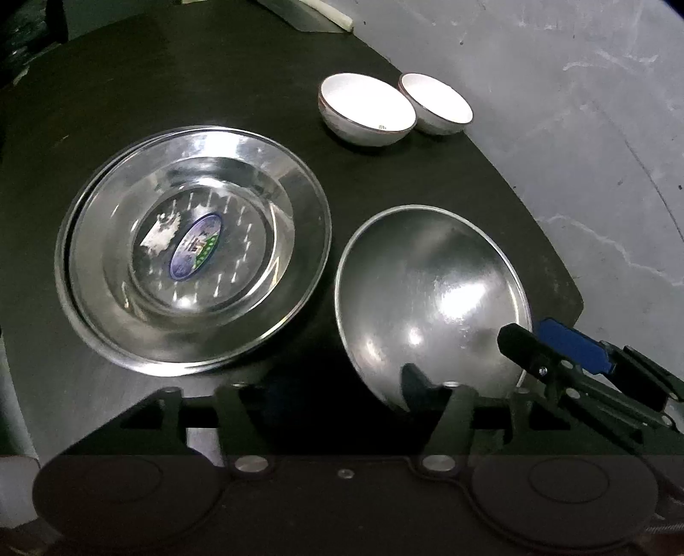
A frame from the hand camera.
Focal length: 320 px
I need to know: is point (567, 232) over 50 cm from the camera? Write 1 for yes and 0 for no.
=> 0
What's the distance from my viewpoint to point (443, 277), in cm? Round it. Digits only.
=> 19
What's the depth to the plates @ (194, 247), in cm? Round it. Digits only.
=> 18
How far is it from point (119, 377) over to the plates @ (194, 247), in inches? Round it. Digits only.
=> 4
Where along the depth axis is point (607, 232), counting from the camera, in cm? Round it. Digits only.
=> 24
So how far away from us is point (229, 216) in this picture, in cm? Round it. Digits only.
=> 19
